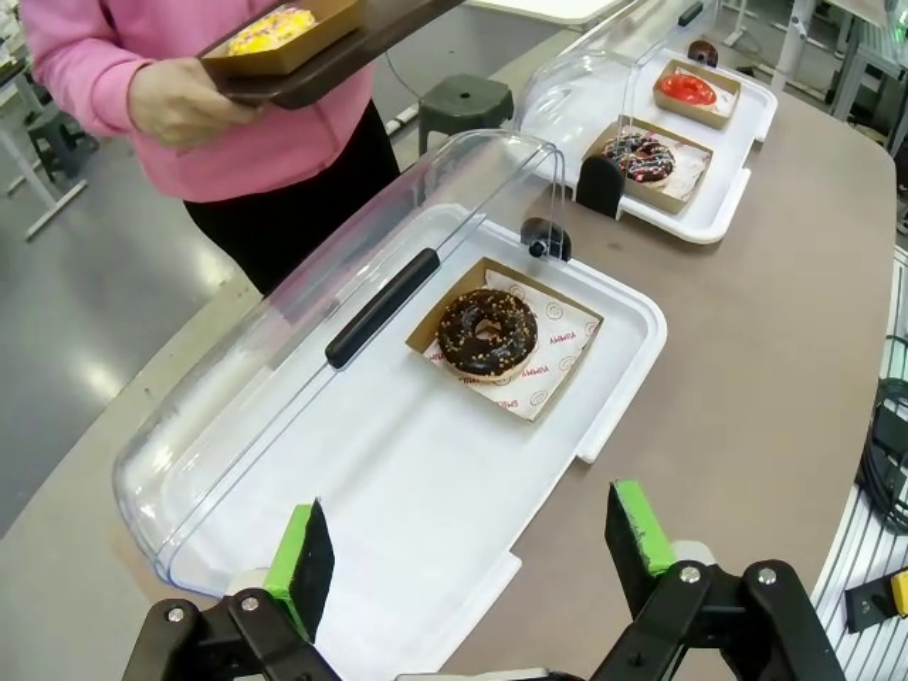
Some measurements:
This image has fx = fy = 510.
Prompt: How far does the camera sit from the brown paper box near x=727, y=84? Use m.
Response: From where the picture was taken, the brown paper box near x=727, y=84 is about 0.702 m away.

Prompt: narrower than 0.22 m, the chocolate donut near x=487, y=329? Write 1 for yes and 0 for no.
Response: 1

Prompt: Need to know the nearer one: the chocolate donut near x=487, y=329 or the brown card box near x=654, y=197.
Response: Of the two, the chocolate donut near x=487, y=329 and the brown card box near x=654, y=197, the one nearest the camera is the chocolate donut.

